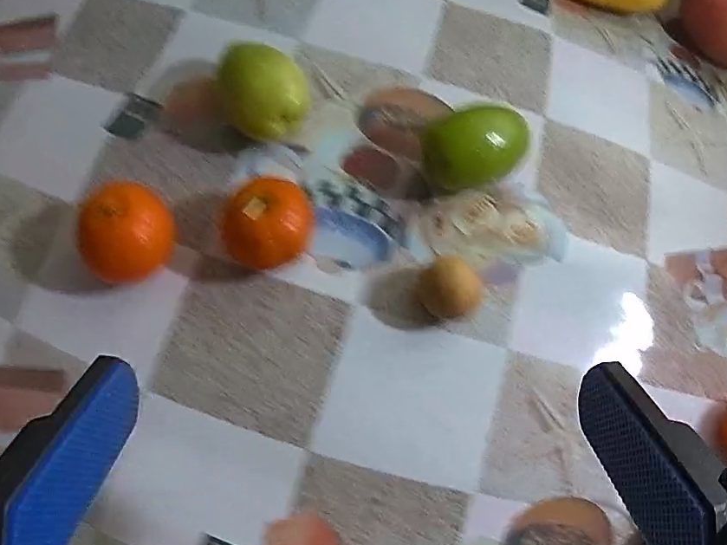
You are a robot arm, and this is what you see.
* **the orange near (126,230) z-depth:** 18.2 centimetres
* **the green apple near (265,93) width across:** 3.5 centimetres
* **camera-to-green apple near (265,93) distance:** 21.2 centimetres
